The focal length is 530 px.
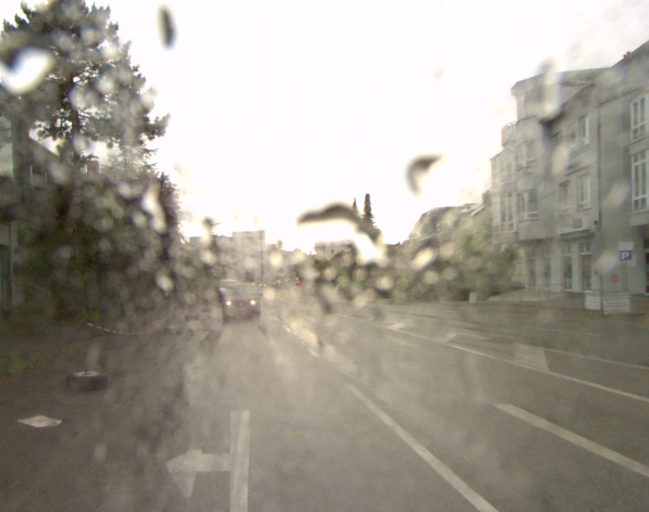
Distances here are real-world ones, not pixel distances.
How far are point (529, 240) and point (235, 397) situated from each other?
30.0m

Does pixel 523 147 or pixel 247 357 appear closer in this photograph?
pixel 247 357

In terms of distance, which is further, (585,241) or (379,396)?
(585,241)

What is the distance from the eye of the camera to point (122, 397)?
24.1 ft

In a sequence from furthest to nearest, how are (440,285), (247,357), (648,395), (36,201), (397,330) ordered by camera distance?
(440,285) → (36,201) → (397,330) → (247,357) → (648,395)

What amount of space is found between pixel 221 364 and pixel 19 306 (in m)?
10.9

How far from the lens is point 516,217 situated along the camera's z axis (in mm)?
34300

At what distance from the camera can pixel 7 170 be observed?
1616cm

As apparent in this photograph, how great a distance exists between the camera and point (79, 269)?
19042mm

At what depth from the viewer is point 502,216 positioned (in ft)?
115

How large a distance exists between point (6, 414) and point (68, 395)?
36.7 inches

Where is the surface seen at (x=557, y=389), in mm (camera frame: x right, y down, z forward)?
(3244, 1947, 8172)

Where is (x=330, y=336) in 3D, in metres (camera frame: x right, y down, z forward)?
(0.04, 2.49, 16.21)

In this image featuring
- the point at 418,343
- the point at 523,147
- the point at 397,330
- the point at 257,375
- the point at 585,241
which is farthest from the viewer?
the point at 523,147

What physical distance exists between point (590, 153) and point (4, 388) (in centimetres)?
2712

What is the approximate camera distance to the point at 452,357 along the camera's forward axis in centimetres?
1145

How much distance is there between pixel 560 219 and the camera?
31099mm

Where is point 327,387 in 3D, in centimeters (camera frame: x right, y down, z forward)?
(-1, 211, 843)

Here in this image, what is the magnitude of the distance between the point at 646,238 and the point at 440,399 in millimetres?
22108

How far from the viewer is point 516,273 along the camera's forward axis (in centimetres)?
4979

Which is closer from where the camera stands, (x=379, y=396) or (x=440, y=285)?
(x=379, y=396)

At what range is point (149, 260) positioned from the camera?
26.0 metres

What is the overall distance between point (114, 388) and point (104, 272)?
55.5ft
